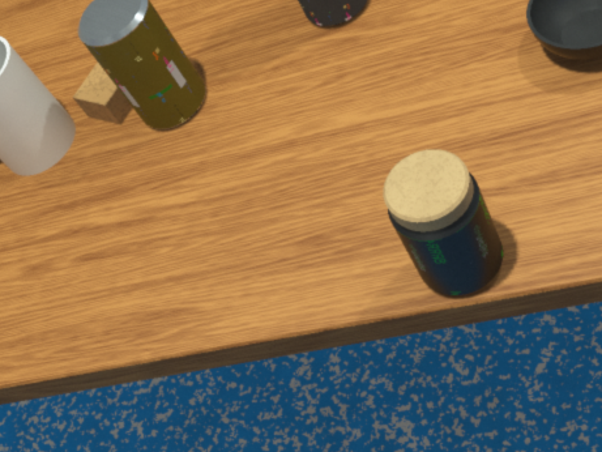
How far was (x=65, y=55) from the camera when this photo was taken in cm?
102.3

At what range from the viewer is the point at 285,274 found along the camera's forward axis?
77.5 centimetres

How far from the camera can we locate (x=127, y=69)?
83.9cm

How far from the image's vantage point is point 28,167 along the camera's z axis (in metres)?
0.932

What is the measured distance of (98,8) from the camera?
83.9 cm

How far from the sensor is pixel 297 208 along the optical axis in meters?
0.806

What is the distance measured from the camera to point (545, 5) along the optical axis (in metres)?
0.800

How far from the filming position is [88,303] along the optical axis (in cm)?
83.1
